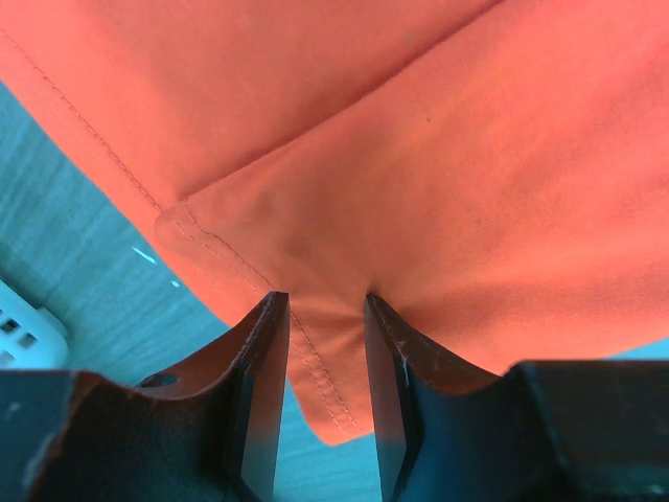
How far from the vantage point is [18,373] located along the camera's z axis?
1.33 inches

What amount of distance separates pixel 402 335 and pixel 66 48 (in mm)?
137

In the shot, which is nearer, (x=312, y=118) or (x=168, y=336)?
(x=312, y=118)

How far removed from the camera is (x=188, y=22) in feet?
0.373

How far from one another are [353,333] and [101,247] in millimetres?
119

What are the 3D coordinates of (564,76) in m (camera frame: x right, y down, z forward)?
(0.053, -0.041, 0.094)

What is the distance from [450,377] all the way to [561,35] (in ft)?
0.255

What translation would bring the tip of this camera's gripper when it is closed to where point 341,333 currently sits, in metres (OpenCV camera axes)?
(0.006, 0.013, 0.010)

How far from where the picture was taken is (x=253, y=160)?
0.433 feet

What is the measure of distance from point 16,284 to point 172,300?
10.2 cm

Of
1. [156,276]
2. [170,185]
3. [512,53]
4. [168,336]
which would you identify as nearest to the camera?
[512,53]

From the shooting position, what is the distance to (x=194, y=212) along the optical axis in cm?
14.6

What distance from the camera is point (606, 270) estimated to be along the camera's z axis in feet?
0.376

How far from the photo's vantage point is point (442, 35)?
98 millimetres

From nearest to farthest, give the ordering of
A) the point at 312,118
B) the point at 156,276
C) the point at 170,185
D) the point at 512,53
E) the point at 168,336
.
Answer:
the point at 512,53 → the point at 312,118 → the point at 170,185 → the point at 156,276 → the point at 168,336

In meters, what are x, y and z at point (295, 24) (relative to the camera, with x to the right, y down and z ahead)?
(-0.010, -0.059, 0.105)

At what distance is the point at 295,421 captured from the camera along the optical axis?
0.694 ft

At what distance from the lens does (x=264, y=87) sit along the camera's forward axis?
117 millimetres

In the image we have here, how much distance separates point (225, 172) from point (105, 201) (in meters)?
0.065

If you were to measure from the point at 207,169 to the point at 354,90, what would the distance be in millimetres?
59

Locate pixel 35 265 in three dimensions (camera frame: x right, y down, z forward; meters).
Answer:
(-0.151, 0.006, 0.204)

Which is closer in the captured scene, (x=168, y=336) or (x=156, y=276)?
(x=156, y=276)

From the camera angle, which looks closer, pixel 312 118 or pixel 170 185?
pixel 312 118

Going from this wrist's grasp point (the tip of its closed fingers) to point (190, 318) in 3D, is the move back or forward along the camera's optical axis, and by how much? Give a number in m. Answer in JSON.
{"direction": "forward", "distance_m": 0.041}

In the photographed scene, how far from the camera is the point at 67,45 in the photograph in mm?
130

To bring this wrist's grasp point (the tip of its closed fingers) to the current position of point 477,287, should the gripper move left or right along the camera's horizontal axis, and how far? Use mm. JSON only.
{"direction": "right", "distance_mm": 48}

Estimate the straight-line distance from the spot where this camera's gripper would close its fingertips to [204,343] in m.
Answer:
0.082
